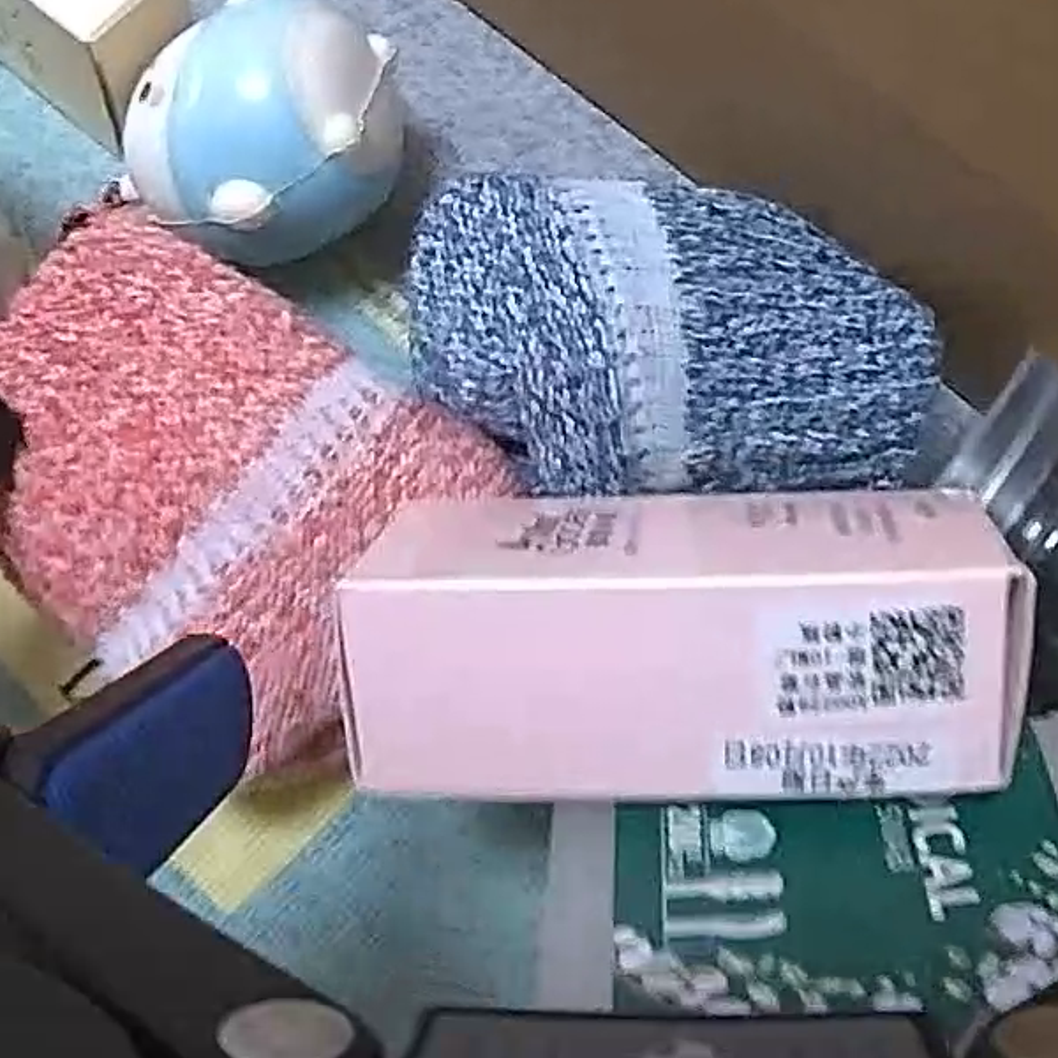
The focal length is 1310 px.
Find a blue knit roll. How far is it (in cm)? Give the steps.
Pixel: (651, 327)
Endpoints: (408, 334), (938, 334)
Size in the image = 938 − 408 = 530 px
Real size ≈ 8.6 cm
Depth = focal length × real size / size in the image = 1310 × 8.6 / 530 = 21.3 cm
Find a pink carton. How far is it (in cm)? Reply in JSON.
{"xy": [679, 669], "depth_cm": 14.5}
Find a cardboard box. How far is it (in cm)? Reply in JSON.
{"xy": [898, 59], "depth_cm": 18.2}
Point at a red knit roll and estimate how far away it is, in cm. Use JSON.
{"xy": [228, 450], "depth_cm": 18.2}
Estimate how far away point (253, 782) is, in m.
0.19
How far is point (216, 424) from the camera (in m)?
0.18
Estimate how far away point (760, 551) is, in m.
0.15
